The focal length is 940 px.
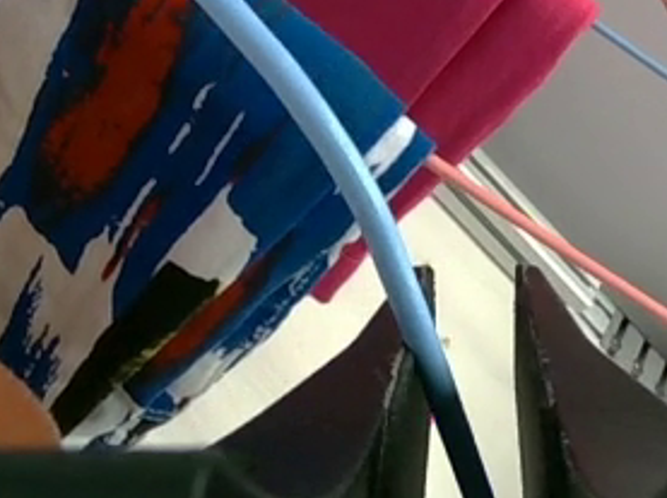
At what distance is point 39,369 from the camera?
1.219ft

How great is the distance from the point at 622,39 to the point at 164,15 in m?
0.511

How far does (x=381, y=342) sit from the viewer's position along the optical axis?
114mm

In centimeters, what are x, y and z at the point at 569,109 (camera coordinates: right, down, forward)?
(19.6, -11.6, 76.0)

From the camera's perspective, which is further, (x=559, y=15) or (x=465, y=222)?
(x=465, y=222)

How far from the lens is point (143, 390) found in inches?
14.31

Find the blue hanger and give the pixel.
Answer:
[258,56]

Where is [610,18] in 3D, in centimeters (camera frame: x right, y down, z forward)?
(21.3, -17.9, 69.7)

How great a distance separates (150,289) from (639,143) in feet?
1.742

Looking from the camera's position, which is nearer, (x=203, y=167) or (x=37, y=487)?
(x=37, y=487)

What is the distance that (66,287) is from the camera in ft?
1.150

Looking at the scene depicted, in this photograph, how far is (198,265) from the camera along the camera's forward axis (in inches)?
12.21

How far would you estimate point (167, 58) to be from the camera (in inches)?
11.09

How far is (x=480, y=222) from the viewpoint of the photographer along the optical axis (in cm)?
74.7

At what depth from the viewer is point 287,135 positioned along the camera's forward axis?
0.273 meters

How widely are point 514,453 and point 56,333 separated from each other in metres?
0.385

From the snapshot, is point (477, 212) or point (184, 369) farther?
point (477, 212)
